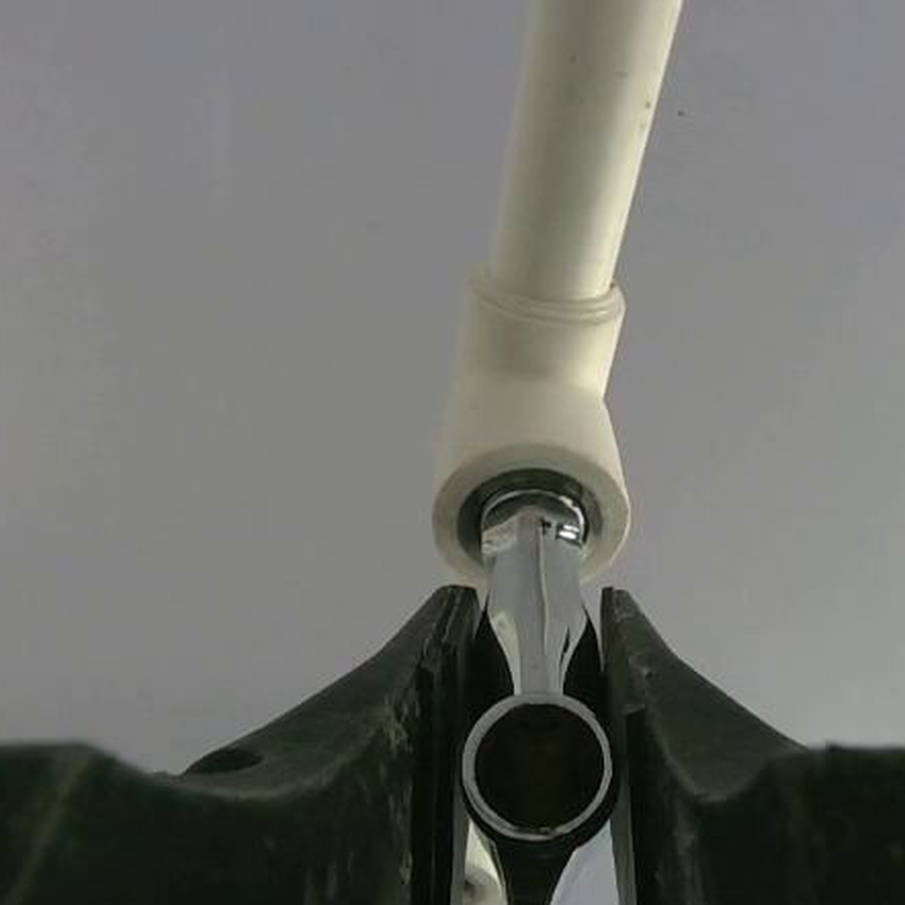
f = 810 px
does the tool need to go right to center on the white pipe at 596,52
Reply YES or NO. YES.
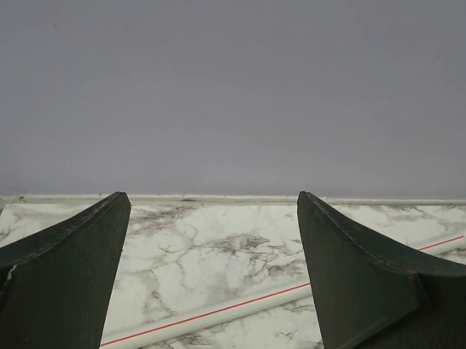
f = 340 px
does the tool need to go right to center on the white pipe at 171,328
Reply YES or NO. NO.
